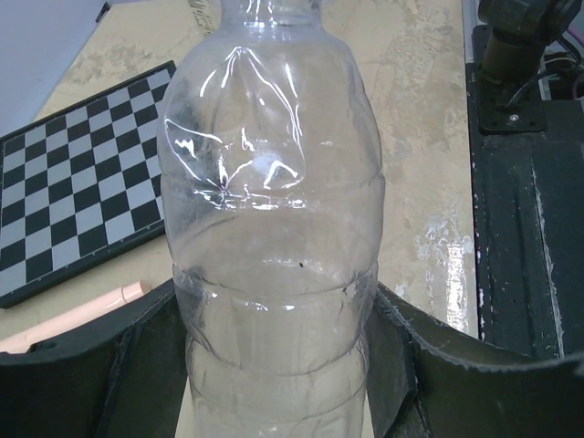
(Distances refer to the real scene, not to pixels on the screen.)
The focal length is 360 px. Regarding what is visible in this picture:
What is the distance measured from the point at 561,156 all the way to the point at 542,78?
0.12 meters

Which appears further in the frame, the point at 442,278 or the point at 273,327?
the point at 442,278

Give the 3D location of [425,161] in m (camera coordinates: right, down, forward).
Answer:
(0.154, -0.073, 0.427)

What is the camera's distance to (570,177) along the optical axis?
1.229ft

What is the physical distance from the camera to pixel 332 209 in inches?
3.37

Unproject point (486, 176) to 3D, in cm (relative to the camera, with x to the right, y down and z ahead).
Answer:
(21.3, -5.1, 39.9)

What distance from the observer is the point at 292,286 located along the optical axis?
0.274ft

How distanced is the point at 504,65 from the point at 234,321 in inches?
18.67

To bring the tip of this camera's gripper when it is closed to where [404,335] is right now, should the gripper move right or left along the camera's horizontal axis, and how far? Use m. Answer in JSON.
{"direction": "right", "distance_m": 0.034}

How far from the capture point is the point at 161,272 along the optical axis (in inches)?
16.47

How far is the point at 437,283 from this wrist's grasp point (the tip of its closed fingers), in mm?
257

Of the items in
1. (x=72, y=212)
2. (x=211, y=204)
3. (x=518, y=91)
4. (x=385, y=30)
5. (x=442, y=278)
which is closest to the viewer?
(x=211, y=204)

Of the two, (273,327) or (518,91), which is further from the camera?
(518,91)

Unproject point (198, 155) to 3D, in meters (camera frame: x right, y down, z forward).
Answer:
(-0.023, -0.015, 0.082)

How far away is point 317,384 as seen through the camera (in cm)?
9.4

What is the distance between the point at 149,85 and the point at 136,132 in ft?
0.33

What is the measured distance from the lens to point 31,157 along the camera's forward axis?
53.3cm

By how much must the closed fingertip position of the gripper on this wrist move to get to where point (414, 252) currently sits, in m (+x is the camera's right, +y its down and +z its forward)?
(0.132, 0.008, 0.227)

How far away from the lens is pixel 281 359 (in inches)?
3.48

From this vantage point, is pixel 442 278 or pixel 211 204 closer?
pixel 211 204

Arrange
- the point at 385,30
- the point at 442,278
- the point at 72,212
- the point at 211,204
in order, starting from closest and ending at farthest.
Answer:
the point at 211,204 < the point at 442,278 < the point at 72,212 < the point at 385,30

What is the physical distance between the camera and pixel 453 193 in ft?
1.31

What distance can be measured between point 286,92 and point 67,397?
74 mm

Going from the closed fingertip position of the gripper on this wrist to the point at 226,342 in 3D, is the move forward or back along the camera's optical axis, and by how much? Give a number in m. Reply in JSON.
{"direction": "back", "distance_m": 0.059}

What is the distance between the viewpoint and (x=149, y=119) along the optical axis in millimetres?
524

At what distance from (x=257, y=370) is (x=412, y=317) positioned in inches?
1.72

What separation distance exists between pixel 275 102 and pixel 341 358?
6.8cm
